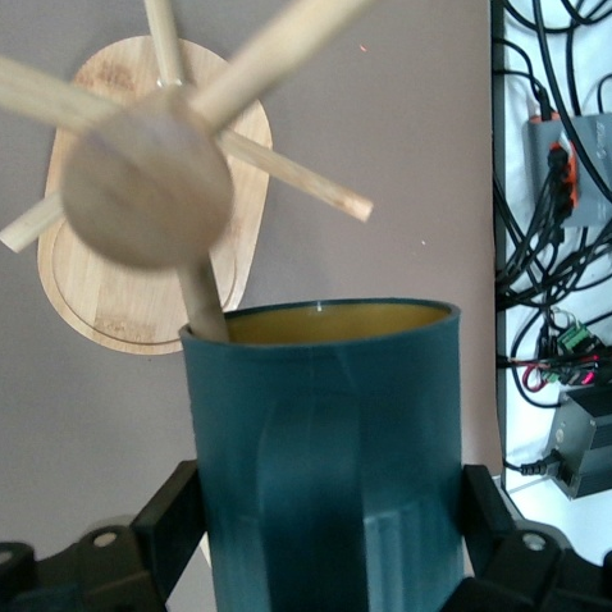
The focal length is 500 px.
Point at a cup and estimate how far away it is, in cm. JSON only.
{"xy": [325, 407], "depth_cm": 10.2}
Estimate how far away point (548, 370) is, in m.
0.51
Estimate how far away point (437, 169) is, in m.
0.40
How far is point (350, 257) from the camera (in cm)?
40.5
